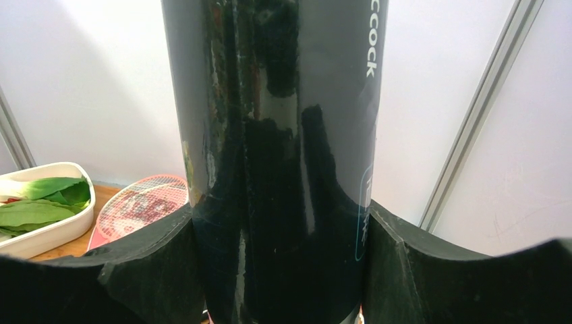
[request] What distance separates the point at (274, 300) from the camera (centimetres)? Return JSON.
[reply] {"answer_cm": 9.0}
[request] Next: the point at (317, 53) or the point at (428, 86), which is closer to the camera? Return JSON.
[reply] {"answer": "point at (317, 53)"}
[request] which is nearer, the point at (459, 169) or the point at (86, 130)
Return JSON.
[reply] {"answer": "point at (459, 169)"}
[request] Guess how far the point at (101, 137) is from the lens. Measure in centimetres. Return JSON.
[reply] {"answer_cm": 80.5}
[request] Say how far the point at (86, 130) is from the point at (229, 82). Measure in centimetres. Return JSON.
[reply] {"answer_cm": 91.2}
